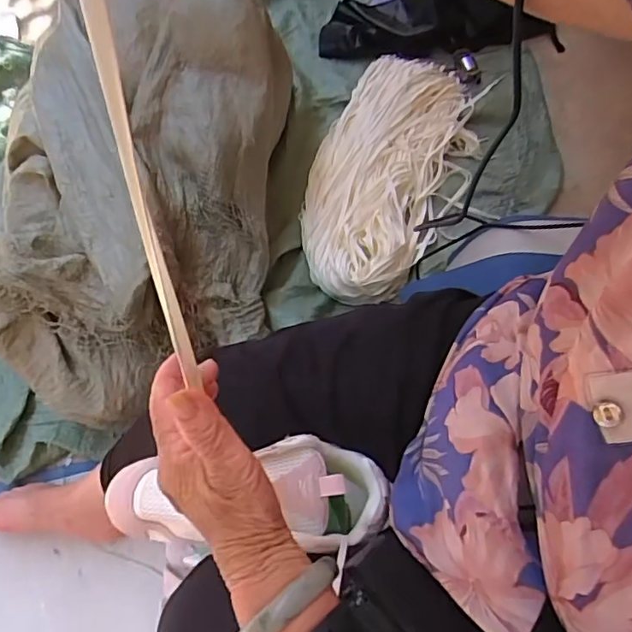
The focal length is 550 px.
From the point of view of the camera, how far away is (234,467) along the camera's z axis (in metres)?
0.296

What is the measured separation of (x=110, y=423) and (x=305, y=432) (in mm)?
402

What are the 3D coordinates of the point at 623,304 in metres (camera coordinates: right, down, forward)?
(0.134, -0.005, 0.239)

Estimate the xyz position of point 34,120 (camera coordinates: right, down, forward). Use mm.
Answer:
(-410, -286, 800)

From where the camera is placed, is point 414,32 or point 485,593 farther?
point 414,32

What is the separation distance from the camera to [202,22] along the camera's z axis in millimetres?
783

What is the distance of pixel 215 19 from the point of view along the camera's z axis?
77.9 centimetres

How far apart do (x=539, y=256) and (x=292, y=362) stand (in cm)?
31.9

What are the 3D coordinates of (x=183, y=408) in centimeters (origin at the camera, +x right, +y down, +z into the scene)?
(-6.8, 4.7, 28.7)

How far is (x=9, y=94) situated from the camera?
1115mm

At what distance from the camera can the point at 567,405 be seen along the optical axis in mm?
259

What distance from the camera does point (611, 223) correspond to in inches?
10.83

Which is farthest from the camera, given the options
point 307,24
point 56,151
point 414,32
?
point 307,24

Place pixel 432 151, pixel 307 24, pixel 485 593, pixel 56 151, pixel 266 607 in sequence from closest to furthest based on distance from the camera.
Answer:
pixel 266 607, pixel 485 593, pixel 56 151, pixel 432 151, pixel 307 24

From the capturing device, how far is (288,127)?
1030 millimetres

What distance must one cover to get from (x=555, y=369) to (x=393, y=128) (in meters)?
0.779

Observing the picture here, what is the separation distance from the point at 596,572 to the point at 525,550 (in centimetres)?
9.6

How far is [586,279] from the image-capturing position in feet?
0.946

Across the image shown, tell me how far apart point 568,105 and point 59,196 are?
3.192ft

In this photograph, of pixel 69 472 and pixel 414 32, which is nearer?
pixel 69 472

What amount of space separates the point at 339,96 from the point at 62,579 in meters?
0.931

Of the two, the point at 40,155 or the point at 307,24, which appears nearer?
the point at 40,155

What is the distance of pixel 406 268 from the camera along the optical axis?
872 mm
